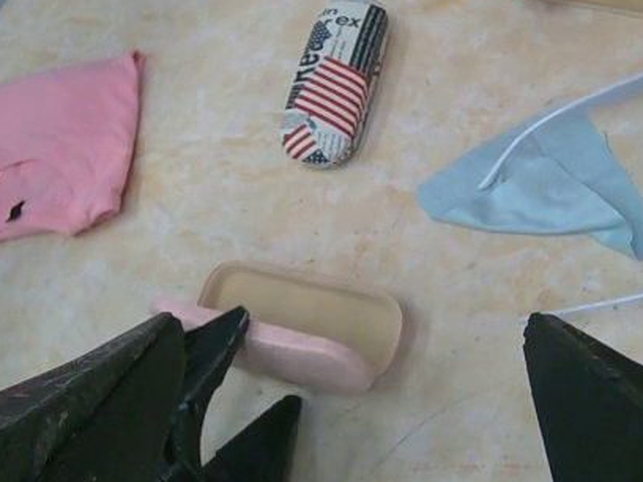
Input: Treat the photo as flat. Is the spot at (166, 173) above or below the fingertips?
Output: Above
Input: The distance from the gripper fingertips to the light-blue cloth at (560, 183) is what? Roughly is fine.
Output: 31 cm
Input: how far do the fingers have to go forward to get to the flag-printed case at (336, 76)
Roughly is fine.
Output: 33 cm
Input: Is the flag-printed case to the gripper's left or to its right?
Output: Left
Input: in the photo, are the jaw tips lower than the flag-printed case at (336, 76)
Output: Yes
